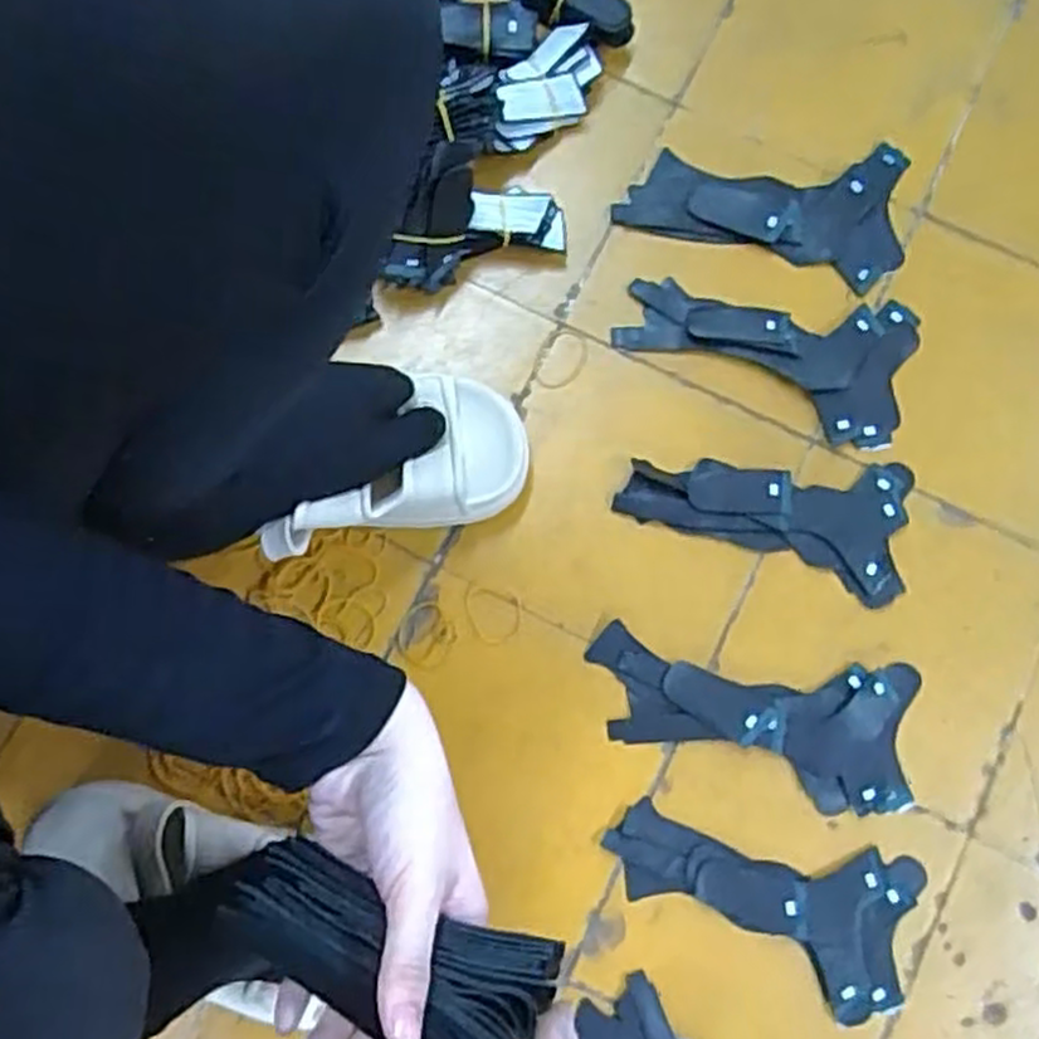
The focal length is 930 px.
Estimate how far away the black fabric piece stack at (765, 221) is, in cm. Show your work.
Edge pixels: (611, 219), (899, 240)
Actual size ≈ 21.4 cm
Size in the image = √((899 − 611)² + (240 − 219)²) = 289 px
Distance = focal length × actual size ÷ size in the image = 930 × 21.4 ÷ 289 = 68.9 cm
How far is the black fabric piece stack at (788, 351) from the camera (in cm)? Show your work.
Edge pixels: (610, 337), (899, 409)
Actual size ≈ 21.4 cm
Size in the image = √((899 − 610)² + (409 − 337)²) = 298 px
Distance = focal length × actual size ÷ size in the image = 930 × 21.4 ÷ 298 = 66.8 cm
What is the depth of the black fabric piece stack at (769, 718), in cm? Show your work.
Edge pixels: (585, 650), (915, 698)
Actual size ≈ 22.4 cm
Size in the image = √((915 − 585)² + (698 − 650)²) = 333 px
Distance = focal length × actual size ÷ size in the image = 930 × 22.4 ÷ 333 = 62.6 cm
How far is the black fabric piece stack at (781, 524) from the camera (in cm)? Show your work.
Edge pixels: (612, 510), (908, 520)
Actual size ≈ 20.6 cm
Size in the image = √((908 − 612)² + (520 − 510)²) = 296 px
Distance = focal length × actual size ÷ size in the image = 930 × 20.6 ÷ 296 = 64.7 cm
